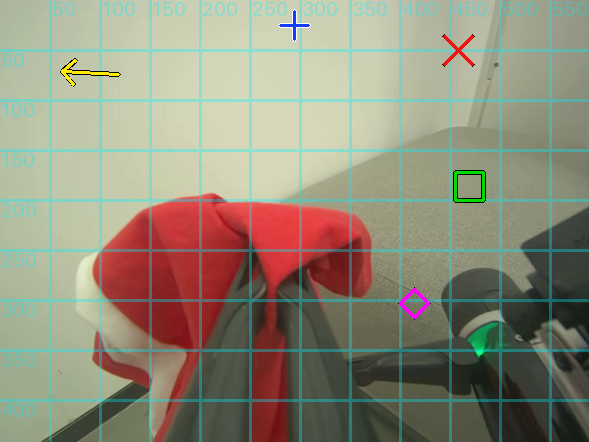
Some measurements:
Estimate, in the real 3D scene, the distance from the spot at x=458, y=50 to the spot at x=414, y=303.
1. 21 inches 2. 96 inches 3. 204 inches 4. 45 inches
4.
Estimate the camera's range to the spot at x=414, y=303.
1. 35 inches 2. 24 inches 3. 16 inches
3.
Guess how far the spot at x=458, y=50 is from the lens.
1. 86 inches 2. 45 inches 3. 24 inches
2.
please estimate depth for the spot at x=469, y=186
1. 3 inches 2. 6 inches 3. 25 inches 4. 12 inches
3.
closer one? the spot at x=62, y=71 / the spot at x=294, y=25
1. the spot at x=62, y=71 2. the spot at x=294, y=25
1.
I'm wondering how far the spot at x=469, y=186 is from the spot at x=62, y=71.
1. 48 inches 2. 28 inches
2.
